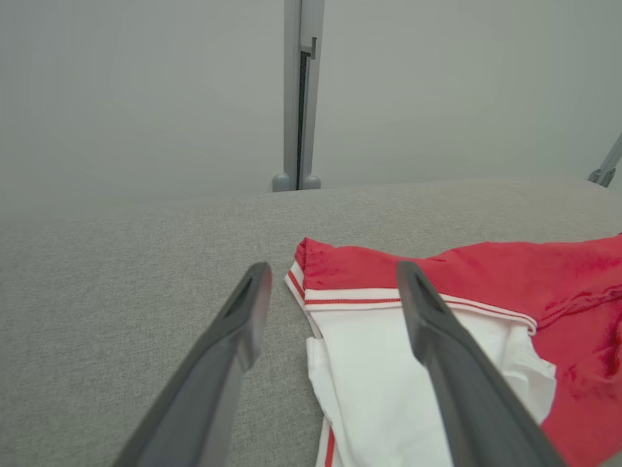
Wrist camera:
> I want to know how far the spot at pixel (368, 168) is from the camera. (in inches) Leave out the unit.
29.0
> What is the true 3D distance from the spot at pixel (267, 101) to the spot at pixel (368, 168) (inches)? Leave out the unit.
10.5
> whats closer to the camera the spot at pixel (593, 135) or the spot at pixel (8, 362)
spot at pixel (8, 362)
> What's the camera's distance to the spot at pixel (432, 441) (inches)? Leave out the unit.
5.7
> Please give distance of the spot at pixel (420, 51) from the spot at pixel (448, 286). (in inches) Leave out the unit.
22.2
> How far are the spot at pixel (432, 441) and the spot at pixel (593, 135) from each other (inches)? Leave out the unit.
42.9
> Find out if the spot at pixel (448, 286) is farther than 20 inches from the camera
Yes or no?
no
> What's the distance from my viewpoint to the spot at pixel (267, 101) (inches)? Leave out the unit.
24.2
